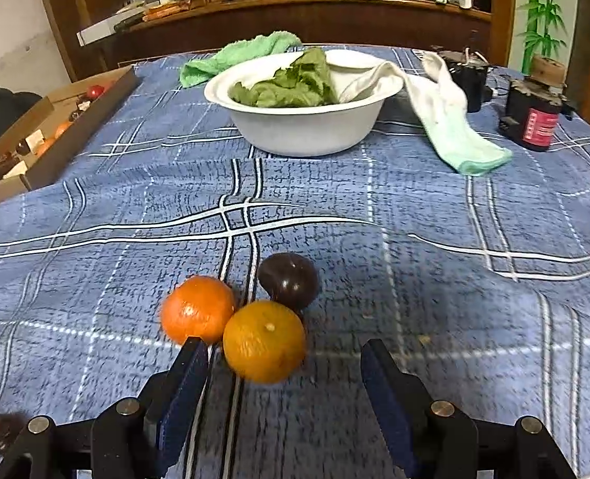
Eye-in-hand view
What's the z-distance of point <284, 178> from the camera? A rough figure will do.
=> I'd estimate 8 inches.
what is distance of point <339, 36> to the camera
A rough figure will do.
=> It's about 23 inches away.
Please estimate how far point <120, 235> lies from point <449, 351>. A rough figure will do.
=> It comes to 8 inches.
What distance separates point <449, 351> from the camera? A rough figure will do.
=> Approximately 5 inches.
Which is closest to the camera between point <502, 119> and point <175, 260>?
=> Looks like point <175, 260>.
